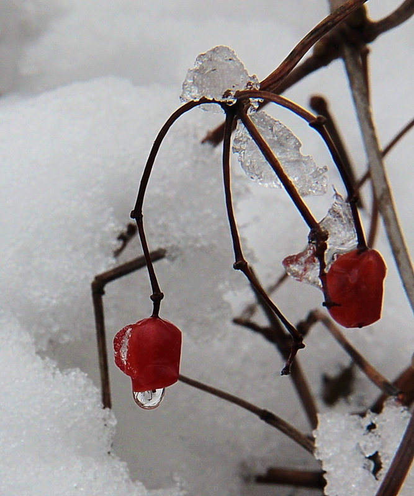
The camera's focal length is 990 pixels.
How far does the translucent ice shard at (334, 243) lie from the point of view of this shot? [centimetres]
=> Close to 12.5 cm.
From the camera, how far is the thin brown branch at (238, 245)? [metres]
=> Its depth is about 0.118 m.
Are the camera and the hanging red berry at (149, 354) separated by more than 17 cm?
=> No.
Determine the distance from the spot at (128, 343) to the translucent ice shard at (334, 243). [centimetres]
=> It comes to 2.9 cm.
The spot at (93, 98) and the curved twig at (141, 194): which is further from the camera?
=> That's the spot at (93, 98).
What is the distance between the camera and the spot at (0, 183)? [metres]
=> That's 0.153 m.
